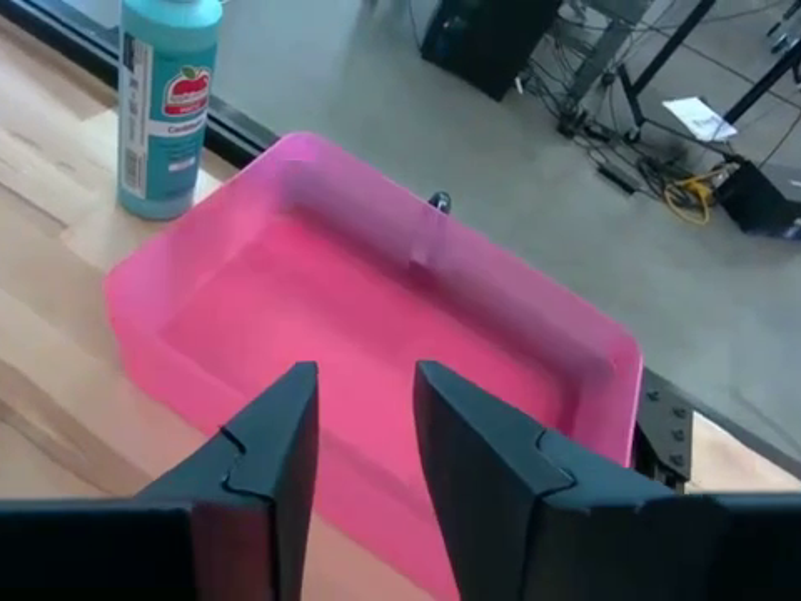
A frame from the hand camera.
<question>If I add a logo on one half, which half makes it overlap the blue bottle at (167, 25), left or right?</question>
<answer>left</answer>
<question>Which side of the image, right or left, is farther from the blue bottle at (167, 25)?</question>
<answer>right</answer>
